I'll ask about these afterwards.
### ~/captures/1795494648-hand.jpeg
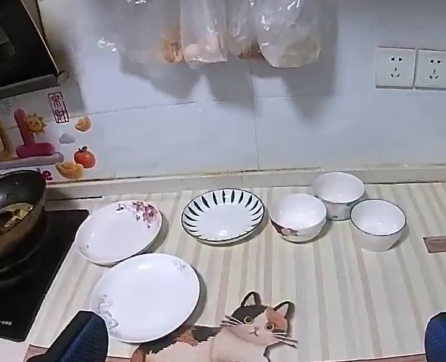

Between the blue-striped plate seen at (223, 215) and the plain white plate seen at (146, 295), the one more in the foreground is the plain white plate.
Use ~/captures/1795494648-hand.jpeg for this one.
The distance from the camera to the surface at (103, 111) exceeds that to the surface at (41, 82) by thirteen centimetres.
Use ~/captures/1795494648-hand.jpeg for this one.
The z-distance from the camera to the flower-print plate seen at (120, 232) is eighty-five centimetres.
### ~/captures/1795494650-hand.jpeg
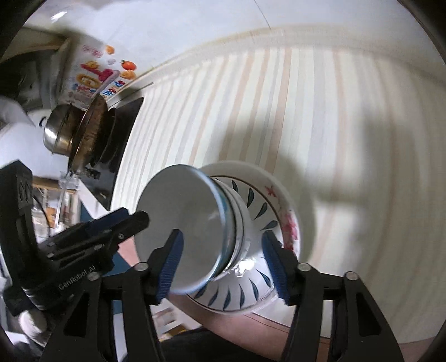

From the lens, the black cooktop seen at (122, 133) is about forty-nine centimetres away.
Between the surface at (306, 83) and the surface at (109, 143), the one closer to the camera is the surface at (306, 83).
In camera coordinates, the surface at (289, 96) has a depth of twenty-two centimetres.
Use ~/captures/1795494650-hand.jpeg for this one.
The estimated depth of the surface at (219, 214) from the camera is twelve centimetres.
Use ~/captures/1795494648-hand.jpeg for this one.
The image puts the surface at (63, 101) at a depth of eighty-five centimetres.
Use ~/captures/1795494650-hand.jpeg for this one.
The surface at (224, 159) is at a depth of twenty-six centimetres.
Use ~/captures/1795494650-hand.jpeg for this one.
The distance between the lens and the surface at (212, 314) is twenty-three centimetres.
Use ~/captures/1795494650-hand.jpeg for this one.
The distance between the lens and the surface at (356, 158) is sixteen centimetres.
